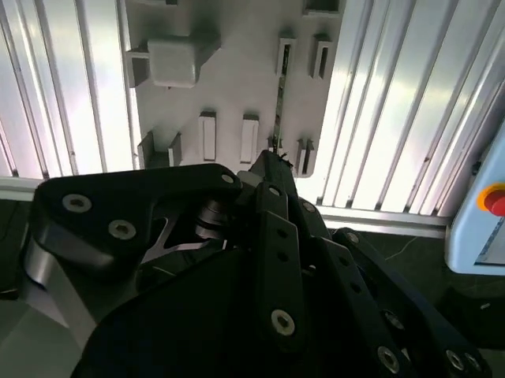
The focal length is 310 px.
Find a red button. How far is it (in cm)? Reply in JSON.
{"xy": [495, 200], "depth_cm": 34.2}
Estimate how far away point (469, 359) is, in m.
0.080
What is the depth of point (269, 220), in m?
0.095
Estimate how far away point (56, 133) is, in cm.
37.0
